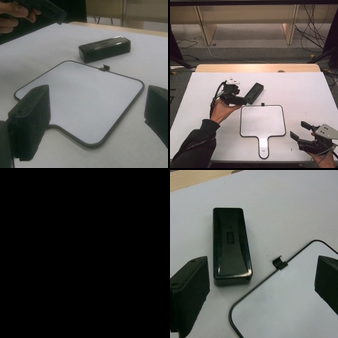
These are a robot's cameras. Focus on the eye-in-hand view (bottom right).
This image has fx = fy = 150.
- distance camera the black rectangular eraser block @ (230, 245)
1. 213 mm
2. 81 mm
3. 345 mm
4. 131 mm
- 1.
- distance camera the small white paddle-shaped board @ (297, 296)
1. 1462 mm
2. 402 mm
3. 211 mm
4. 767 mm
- 3.
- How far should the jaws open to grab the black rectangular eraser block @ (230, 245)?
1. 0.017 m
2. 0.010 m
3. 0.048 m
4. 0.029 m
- 3.
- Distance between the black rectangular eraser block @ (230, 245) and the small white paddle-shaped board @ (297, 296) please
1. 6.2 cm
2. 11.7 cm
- 2.
